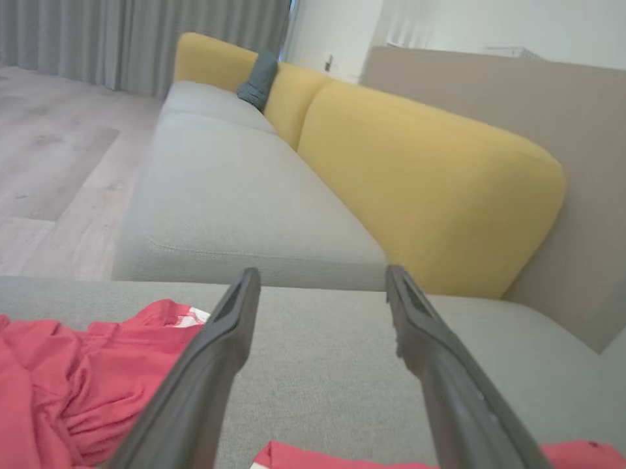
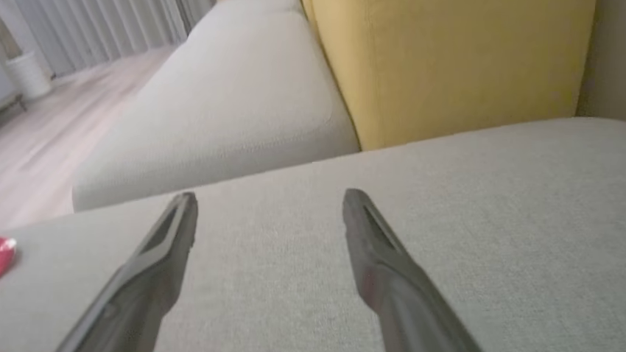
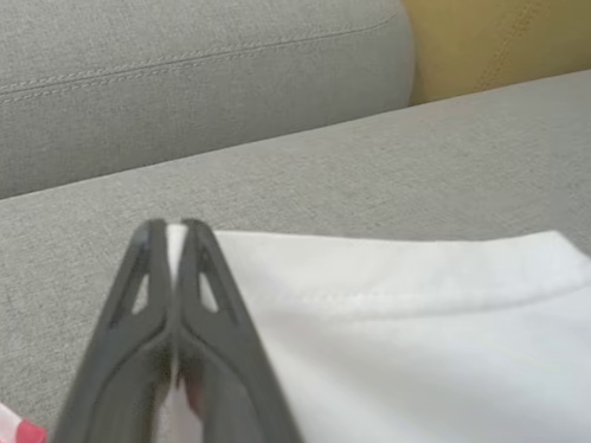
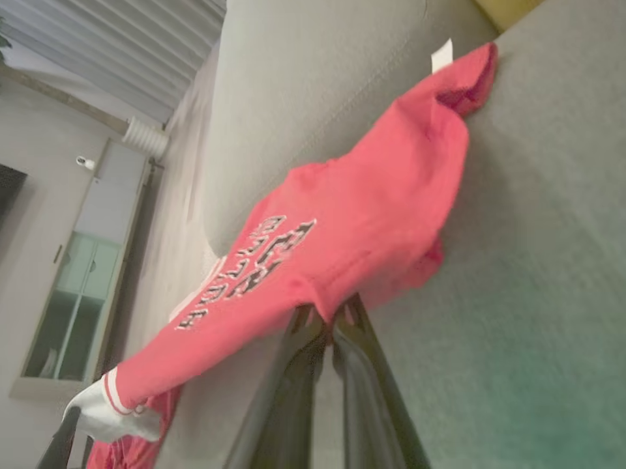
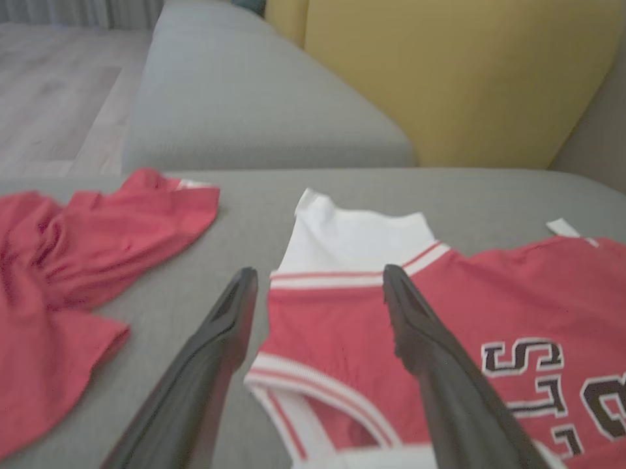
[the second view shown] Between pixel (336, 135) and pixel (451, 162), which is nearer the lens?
Pixel (451, 162).

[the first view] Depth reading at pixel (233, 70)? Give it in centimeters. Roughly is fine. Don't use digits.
Two hundred forty-four centimetres.

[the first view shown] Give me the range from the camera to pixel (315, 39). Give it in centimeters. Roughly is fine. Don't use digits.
Two hundred forty-nine centimetres.

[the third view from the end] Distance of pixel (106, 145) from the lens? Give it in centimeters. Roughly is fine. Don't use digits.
Thirty-eight centimetres.

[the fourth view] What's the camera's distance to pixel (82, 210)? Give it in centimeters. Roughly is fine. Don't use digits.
Two hundred thirty-four centimetres.

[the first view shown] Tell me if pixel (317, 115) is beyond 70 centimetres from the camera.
Yes.

